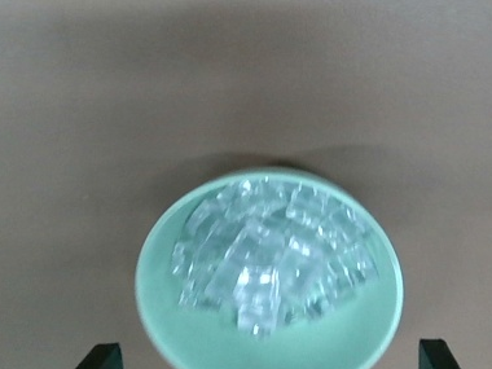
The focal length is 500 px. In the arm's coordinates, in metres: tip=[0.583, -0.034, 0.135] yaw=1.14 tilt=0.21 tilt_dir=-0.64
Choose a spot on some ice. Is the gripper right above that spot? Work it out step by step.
Ice: pixel (269, 257)
Spot straight below the gripper: (290, 218)
Error right in the picture ≈ -0.012 m
Error up in the picture ≈ -0.024 m
Picture right, in the arm's axes = (cos(yaw), sin(yaw)) = (cos(1.14), sin(1.14)) = (0.418, 0.909)
Picture up, in the arm's axes = (-sin(yaw), cos(yaw)) = (-0.909, 0.418)
Move = error right × picture right + error up × picture up = -0.012 × (0.418, 0.909) + (-0.024) × (-0.909, 0.418) = (0.017, -0.021) m
Goal = tip + move = (0.583, -0.034) + (0.017, -0.021) = (0.600, -0.055) m
Distance to move = √(0.017² + (-0.021)²) = 0.027 m
Lined up (within 0.02 m)? 0.027 ≥ 0.02, so no
